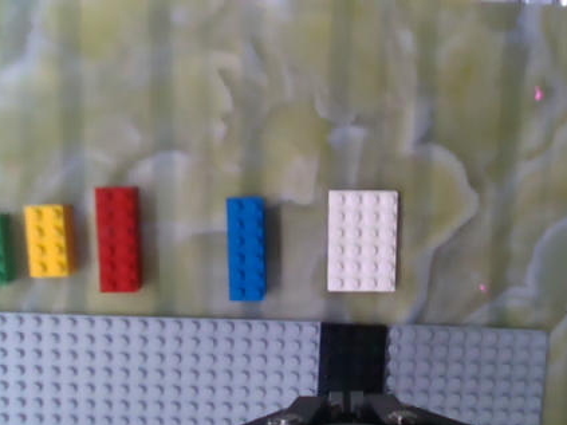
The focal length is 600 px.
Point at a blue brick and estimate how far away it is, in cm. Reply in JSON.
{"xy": [247, 246], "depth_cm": 25.3}
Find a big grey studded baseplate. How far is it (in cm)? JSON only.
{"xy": [55, 388], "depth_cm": 26.4}
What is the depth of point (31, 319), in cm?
26.1
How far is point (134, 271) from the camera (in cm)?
25.4
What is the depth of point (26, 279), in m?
0.260
